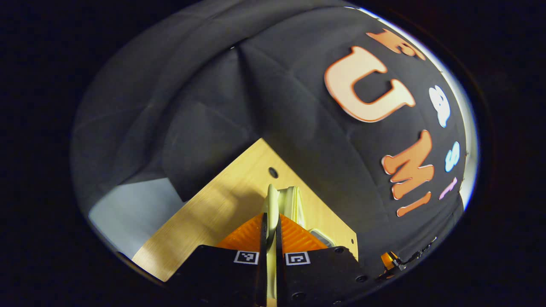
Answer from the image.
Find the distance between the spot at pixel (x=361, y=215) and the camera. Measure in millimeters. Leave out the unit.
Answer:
724
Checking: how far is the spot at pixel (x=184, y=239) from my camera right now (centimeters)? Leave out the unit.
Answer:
17.3
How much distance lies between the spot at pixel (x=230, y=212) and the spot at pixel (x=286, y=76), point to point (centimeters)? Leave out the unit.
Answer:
56.5
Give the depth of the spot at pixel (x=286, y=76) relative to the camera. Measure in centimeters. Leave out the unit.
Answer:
45.6
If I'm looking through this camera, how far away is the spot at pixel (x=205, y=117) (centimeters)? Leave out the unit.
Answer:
56.7
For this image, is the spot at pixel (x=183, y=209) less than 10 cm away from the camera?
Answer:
No
